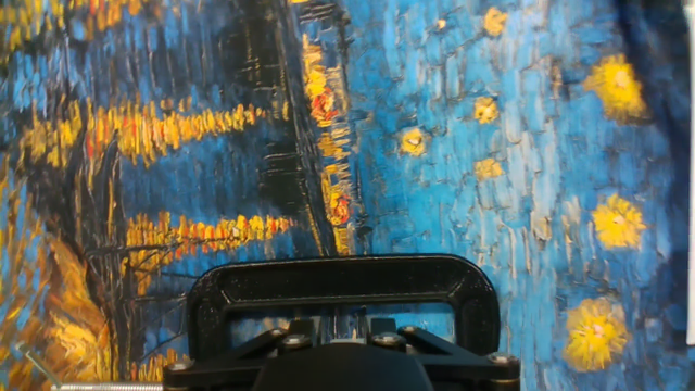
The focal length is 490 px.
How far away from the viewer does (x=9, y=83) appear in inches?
19.86

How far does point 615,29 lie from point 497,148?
14.5 centimetres

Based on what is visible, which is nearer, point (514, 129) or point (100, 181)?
point (514, 129)

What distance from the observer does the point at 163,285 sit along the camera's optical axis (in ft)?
1.628

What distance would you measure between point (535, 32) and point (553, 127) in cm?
8.9

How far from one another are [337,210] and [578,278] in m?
0.233

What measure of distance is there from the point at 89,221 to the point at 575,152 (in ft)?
1.569

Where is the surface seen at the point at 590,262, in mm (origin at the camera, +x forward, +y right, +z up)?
(454, 220, -66)

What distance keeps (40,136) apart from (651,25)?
593mm

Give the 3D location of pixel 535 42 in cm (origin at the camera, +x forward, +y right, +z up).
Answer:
(45.3, 17.0, 13.6)

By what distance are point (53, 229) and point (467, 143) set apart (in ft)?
1.393

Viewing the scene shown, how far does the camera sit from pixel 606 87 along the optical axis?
0.445 meters

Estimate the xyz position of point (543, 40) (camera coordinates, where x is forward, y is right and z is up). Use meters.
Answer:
(0.452, 0.177, 0.138)

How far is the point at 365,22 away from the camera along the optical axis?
467mm

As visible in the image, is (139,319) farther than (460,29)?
Yes

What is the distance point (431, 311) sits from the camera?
0.470m

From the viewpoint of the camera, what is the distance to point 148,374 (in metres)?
0.501

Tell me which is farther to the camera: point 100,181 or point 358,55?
point 100,181

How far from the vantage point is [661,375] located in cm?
45.1

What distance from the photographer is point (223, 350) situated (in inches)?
18.97

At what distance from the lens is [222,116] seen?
1.586 ft
